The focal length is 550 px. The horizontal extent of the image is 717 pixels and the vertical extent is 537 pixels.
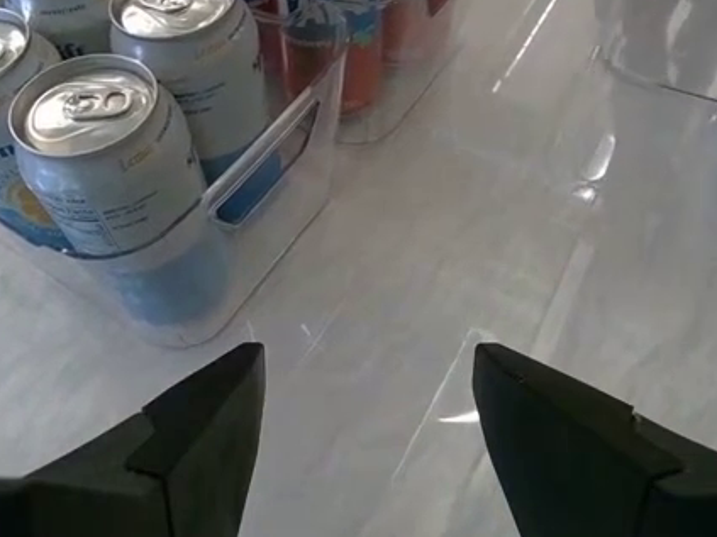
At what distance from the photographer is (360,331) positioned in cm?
28.5

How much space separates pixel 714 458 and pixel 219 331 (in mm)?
246

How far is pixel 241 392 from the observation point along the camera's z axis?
0.084m

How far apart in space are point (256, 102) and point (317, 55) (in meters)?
0.071

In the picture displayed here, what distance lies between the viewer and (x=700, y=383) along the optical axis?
10.80 inches

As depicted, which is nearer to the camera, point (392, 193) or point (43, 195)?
point (43, 195)

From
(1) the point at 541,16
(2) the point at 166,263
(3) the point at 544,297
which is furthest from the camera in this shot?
(1) the point at 541,16

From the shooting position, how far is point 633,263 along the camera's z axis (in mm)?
310

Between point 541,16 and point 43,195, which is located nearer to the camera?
point 43,195

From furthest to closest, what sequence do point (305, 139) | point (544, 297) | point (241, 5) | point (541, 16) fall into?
point (541, 16), point (544, 297), point (305, 139), point (241, 5)

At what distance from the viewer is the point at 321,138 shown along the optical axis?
0.307 meters

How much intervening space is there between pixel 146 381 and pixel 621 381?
0.234 metres

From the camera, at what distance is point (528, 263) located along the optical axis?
309 mm

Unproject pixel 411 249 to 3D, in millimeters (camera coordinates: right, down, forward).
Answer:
(29, -10, 312)

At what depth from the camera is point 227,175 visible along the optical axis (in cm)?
20.9

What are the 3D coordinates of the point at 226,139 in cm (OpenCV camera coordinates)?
(-6.3, -6.1, 25.6)

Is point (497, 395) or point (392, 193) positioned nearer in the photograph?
point (497, 395)

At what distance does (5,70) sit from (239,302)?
0.482 ft

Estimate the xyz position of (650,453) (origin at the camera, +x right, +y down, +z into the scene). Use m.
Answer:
(0.034, 0.022, 0.065)

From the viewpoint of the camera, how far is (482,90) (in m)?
0.383

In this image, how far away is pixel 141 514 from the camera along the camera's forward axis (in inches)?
2.01

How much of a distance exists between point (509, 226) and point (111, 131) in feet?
0.721

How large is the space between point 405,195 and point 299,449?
6.34 inches
